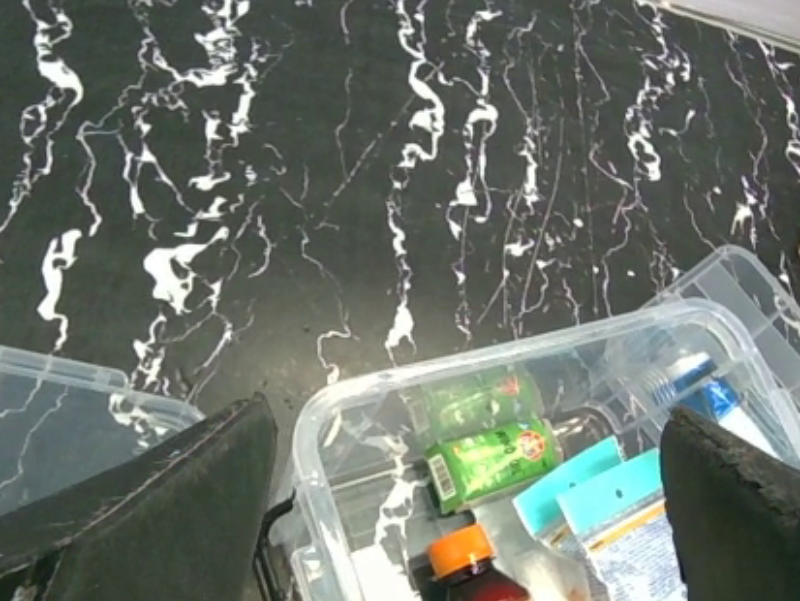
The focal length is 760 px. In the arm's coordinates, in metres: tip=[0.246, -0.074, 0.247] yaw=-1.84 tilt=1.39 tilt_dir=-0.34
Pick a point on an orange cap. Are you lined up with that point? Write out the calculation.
Orange cap: pixel (461, 549)
Going straight down, the gripper lands at: (338, 551)
Error right in the picture ~ 0.072 m
Error up in the picture ~ 0.025 m
Picture right, in the arm's axes = (cos(yaw), sin(yaw)) = (cos(-1.84), sin(-1.84)) = (-0.266, -0.964)
Picture up, in the arm's axes = (-sin(yaw), cos(yaw)) = (0.964, -0.266)
Move = error right * picture right + error up * picture up = 0.072 * (-0.266, -0.964) + 0.025 * (0.964, -0.266) = (0.005, -0.076) m
Goal = tip + move = (0.246, -0.074) + (0.005, -0.076) = (0.251, -0.150) m
Distance to move = sqrt(0.005**2 + (-0.076)**2) = 0.076 m
Lined up (within 0.02 m)? 0.076 >= 0.02, so no
